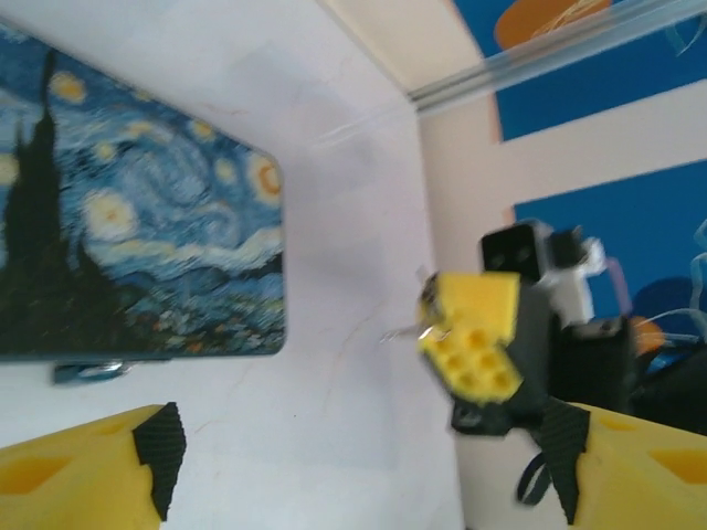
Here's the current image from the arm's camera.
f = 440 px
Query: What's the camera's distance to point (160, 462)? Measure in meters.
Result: approximately 0.086 m
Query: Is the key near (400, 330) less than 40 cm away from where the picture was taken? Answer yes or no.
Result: no
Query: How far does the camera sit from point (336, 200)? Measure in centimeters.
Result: approximately 49.1 cm
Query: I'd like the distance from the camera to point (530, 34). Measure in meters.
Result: approximately 0.685 m
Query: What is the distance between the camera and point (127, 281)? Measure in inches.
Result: approximately 7.3 in
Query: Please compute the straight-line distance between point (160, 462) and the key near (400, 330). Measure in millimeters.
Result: approximately 475 mm
